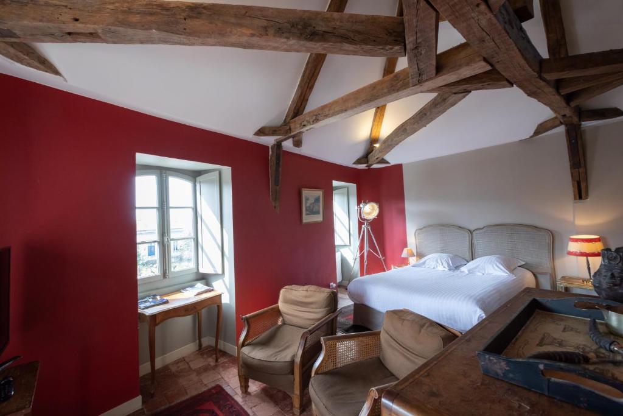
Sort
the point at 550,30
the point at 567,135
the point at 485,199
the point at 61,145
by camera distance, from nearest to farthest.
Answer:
the point at 61,145 < the point at 550,30 < the point at 567,135 < the point at 485,199

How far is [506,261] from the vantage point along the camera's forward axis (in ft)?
12.8

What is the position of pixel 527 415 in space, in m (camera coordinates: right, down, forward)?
(0.50, 0.48, 0.62)

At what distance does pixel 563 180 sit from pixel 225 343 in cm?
512

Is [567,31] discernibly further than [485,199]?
No

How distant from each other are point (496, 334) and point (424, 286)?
2559mm

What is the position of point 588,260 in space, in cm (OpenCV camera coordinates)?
(359, 68, 349)

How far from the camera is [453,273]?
3998 mm

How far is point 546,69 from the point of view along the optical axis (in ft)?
7.14

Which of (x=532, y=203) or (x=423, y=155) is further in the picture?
(x=423, y=155)

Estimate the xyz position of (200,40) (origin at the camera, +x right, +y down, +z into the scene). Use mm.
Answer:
(-654, -986, 1588)

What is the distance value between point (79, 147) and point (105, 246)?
0.85 m

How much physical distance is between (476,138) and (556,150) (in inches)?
40.6

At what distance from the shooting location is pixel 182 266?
355 cm

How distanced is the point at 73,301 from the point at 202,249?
1.59 metres

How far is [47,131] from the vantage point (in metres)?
2.09

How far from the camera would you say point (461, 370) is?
31.1 inches

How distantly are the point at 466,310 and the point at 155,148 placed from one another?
11.5ft

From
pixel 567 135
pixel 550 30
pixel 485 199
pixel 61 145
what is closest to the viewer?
pixel 61 145

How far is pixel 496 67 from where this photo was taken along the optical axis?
205 centimetres

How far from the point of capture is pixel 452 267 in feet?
13.9

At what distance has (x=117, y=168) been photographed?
8.02ft

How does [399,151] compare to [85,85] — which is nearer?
[85,85]
